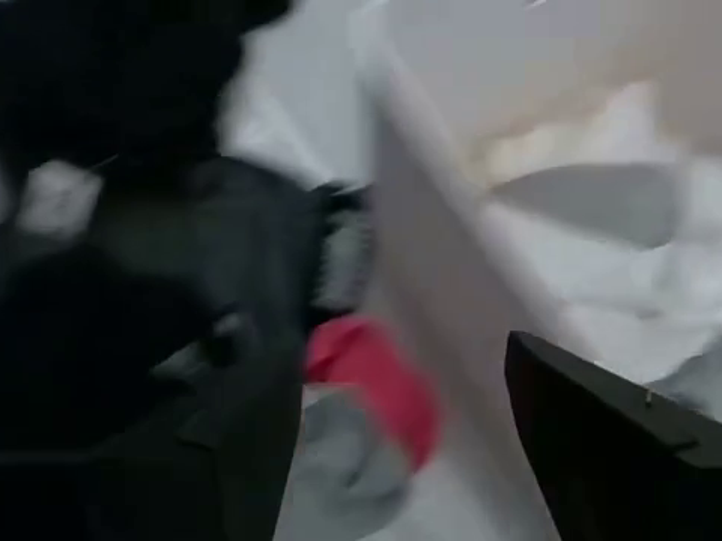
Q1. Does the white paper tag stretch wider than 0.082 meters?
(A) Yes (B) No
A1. (B) No

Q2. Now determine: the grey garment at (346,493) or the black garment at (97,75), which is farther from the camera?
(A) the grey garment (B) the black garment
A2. (B) the black garment

